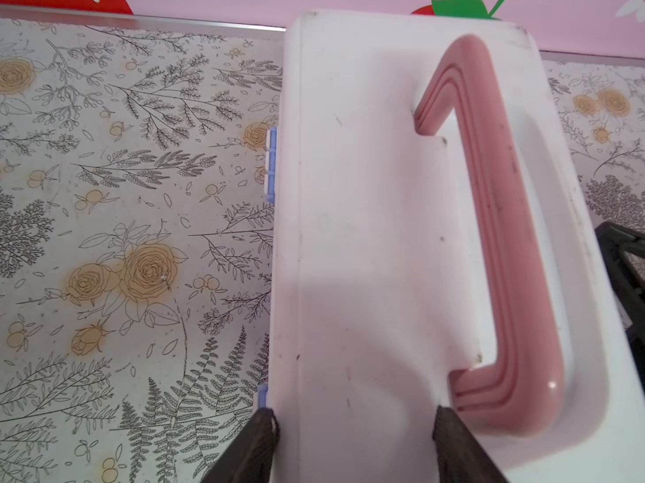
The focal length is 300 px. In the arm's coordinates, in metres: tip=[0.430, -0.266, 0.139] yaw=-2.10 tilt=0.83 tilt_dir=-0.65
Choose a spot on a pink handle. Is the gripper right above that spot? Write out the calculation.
Pink handle: at (495, 232)
Spot straight below the gripper: (353, 426)
Error right in the picture ≈ 0.033 m
Error up in the picture ≈ 0.047 m
Picture right, in the arm's axes = (cos(yaw), sin(yaw)) = (cos(-2.10), sin(-2.10)) = (-0.505, -0.863)
Picture up, in the arm's axes = (-sin(yaw), cos(yaw)) = (0.863, -0.505)
Move = error right · picture right + error up · picture up = 0.033 · (-0.505, -0.863) + 0.047 · (0.863, -0.505) = (0.024, -0.052) m
Goal = tip + move = (0.430, -0.266) + (0.024, -0.052) = (0.454, -0.318) m
Length of the move = √(0.024² + (-0.052)²) = 0.057 m
Lined up (within 0.02 m)? 0.057 ≥ 0.02, so no
